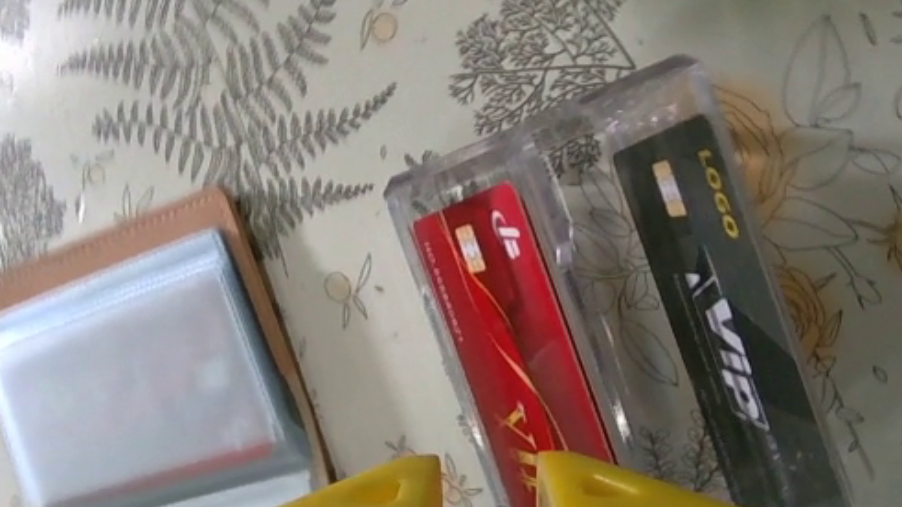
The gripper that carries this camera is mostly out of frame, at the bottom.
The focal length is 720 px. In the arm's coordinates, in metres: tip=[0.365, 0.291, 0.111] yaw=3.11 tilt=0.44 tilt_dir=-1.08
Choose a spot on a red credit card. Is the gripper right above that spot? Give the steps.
Red credit card: pixel (478, 247)
Spot straight below the gripper: (547, 371)
Offset right in the picture: about -0.016 m
Offset up in the picture: about 0.025 m
Picture right, in the arm's axes = (cos(yaw), sin(yaw)) = (cos(3.11), sin(3.11)) = (-1.000, 0.032)
Picture up, in the arm's axes = (-sin(yaw), cos(yaw)) = (-0.032, -1.000)
Move = offset right * picture right + offset up * picture up = -0.016 * (-1.000, 0.032) + 0.025 * (-0.032, -1.000) = (0.015, -0.026) m
Goal = tip + move = (0.365, 0.291) + (0.015, -0.026) = (0.380, 0.265) m
Distance to move = sqrt(0.015^2 + (-0.026)^2) = 0.030 m
Lined up (within 0.02 m)? 0.030 >= 0.02, so no
